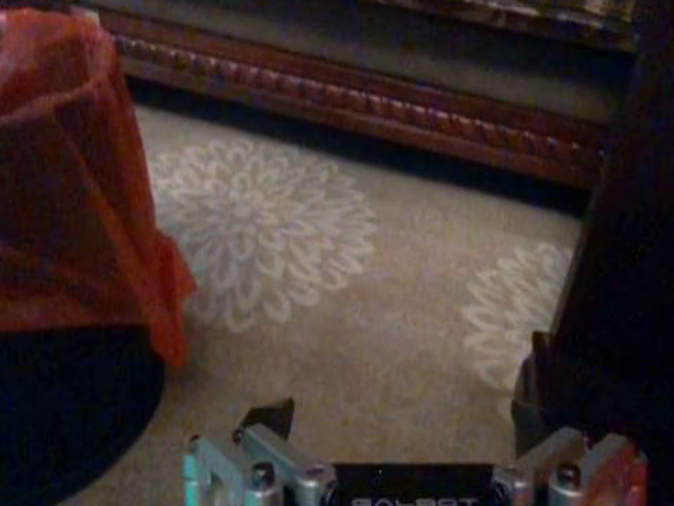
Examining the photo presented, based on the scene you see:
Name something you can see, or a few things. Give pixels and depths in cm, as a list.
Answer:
- trash bin (21, 424): 39.4 cm
- carpet (345, 282): 66.8 cm
- garbage bag (37, 184): 33.7 cm

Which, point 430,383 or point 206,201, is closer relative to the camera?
point 430,383

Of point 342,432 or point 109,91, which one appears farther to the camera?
point 342,432

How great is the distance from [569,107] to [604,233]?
37.9 centimetres

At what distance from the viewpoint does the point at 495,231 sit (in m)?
0.78

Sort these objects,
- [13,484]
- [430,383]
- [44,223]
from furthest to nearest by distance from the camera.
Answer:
[430,383], [13,484], [44,223]

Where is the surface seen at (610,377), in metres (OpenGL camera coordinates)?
(0.282, -0.097, -0.443)

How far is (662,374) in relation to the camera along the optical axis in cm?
42.2

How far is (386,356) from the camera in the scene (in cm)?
57.1

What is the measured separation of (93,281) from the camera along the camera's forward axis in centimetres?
38.7

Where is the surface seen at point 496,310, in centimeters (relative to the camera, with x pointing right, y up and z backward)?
(23.1, -6.2, -63.7)

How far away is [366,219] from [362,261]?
0.10 meters

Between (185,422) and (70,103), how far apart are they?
0.876 ft

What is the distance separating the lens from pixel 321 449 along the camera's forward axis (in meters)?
0.48

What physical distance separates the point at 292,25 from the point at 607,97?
53.4 centimetres

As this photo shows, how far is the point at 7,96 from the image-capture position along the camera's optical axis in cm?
45.6

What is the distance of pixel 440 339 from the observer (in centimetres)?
59.4

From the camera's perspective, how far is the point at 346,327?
1.980 ft
